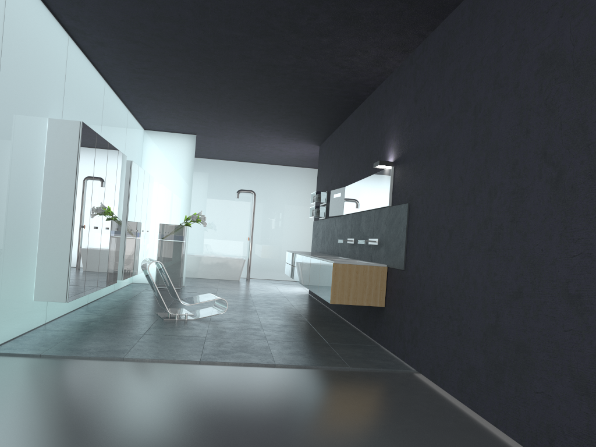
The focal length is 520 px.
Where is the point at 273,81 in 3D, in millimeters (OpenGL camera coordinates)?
(-380, 2407, -8119)

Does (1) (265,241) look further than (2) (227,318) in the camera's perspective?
Yes

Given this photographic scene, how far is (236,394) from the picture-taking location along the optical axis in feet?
14.2

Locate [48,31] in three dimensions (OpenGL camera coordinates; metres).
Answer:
(-2.92, 2.37, -6.03)

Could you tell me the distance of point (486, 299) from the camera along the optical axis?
4198 millimetres

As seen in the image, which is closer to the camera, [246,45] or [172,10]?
[172,10]

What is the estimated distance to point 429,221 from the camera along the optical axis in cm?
551

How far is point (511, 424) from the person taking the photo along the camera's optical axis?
3708mm

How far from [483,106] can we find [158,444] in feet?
12.1

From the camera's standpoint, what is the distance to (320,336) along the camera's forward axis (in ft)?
23.7

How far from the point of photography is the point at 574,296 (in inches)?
123

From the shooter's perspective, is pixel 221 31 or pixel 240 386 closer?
pixel 240 386

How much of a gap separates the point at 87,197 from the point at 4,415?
12.4 ft

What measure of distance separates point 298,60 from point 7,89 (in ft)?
11.9

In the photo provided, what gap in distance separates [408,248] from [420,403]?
2.08m

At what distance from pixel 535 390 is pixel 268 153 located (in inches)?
479

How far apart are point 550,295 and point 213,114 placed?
8.48m

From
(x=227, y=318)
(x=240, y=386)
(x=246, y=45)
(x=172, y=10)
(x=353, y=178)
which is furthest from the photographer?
(x=353, y=178)

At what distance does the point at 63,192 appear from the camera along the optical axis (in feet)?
20.5

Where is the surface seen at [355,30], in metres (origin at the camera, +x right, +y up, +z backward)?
(0.66, 2.36, -5.97)

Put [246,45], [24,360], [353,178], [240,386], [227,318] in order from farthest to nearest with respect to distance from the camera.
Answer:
[353,178] → [227,318] → [246,45] → [24,360] → [240,386]

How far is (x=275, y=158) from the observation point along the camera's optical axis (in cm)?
1561

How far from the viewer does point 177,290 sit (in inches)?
465
